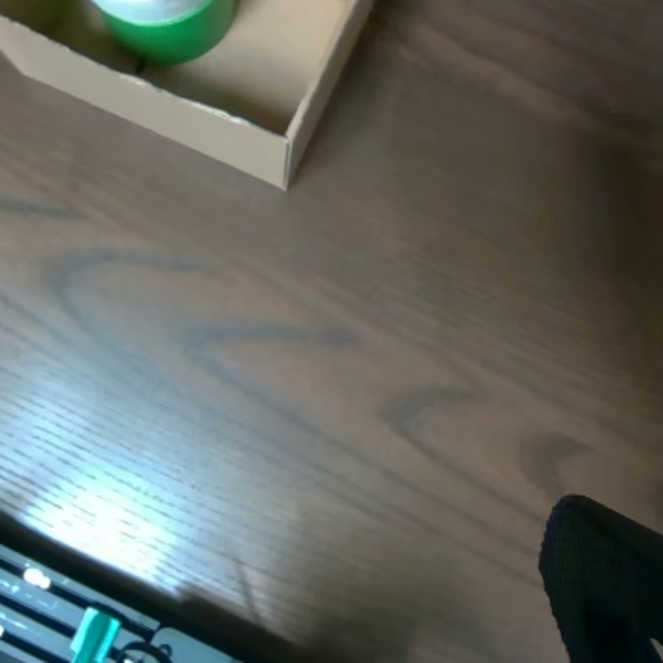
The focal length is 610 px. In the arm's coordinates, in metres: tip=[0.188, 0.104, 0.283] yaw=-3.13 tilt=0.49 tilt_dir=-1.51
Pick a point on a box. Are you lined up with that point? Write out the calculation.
Box: pixel (219, 119)
Spot straight below the gripper: (262, 403)
Gap right in the picture ≈ -0.022 m
Gap up in the picture ≈ 0.148 m
Picture right, in the arm's axes = (cos(yaw), sin(yaw)) = (cos(-3.13), sin(-3.13)) = (-1.000, -0.012)
Picture up, in the arm's axes = (-sin(yaw), cos(yaw)) = (0.012, -1.000)
Move = gap right × picture right + gap up × picture up = -0.022 × (-1.000, -0.012) + 0.148 × (0.012, -1.000) = (0.024, -0.148) m
Goal = tip + move = (0.188, 0.104) + (0.024, -0.148) = (0.212, -0.044) m
Length of the move = √(0.024² + (-0.148)²) = 0.150 m
Lined up (within 0.02 m)? 0.150 ≥ 0.02, so no
